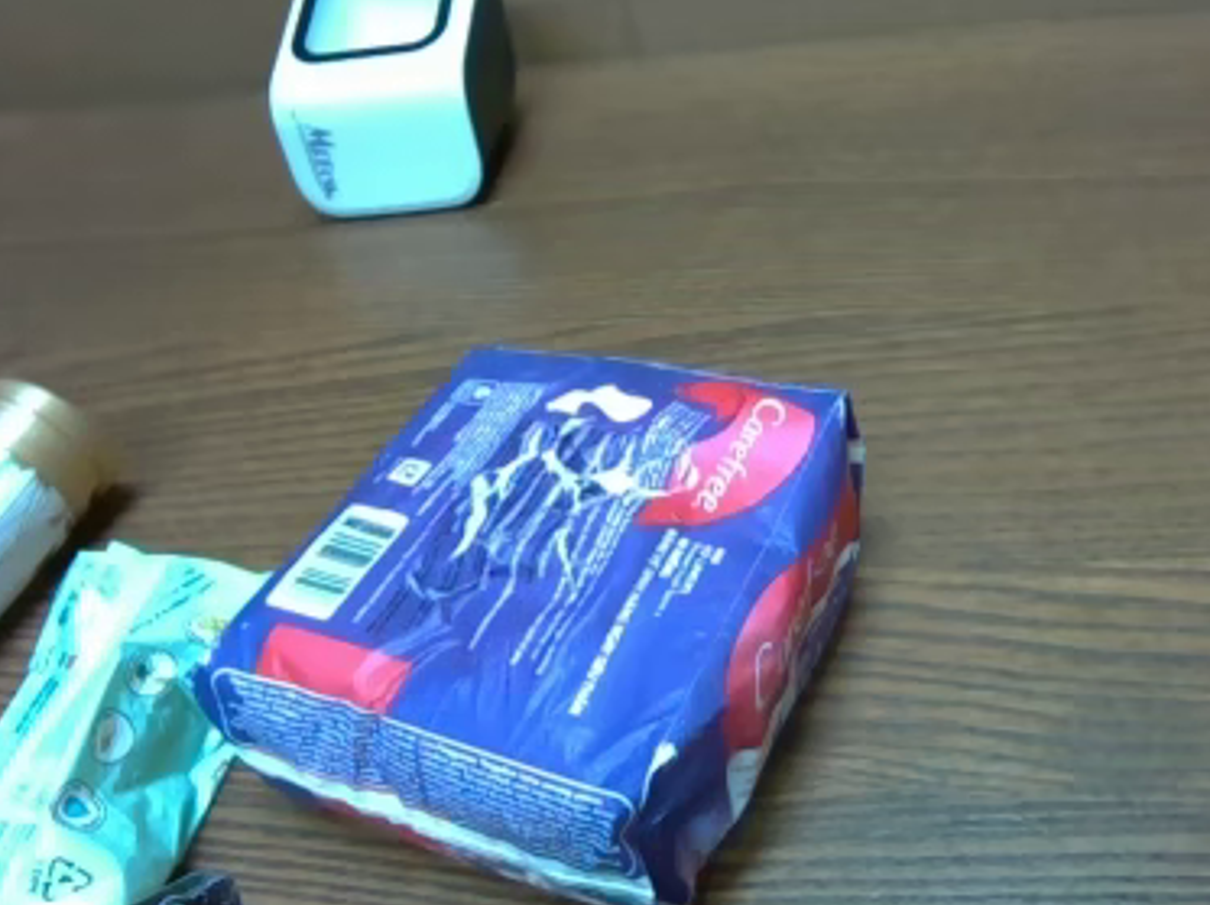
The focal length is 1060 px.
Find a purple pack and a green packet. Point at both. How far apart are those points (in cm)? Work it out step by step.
Purple pack: pixel (514, 666), depth ≈ 21.6 cm
Green packet: pixel (53, 838), depth ≈ 23.2 cm
Gap across the image ≈ 11.4 cm
Depth gap = 23.2 - 21.6 = 1.6 cm
Distance = √(gap across the image² + depth gap²) = √(11.4² + 1.6²) = 11.5 cm
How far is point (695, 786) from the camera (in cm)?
20.8
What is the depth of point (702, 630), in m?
0.216
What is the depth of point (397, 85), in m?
0.443
